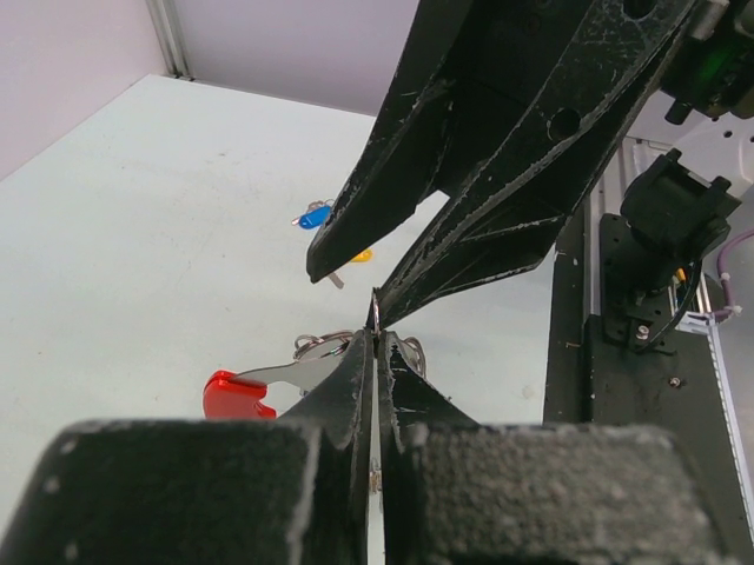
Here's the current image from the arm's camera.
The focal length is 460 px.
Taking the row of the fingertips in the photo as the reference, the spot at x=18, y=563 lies below it.
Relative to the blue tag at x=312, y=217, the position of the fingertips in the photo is lower.
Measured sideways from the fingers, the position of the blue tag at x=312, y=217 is 0.081 meters to the left.
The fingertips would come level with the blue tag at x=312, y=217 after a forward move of 0.344 meters.
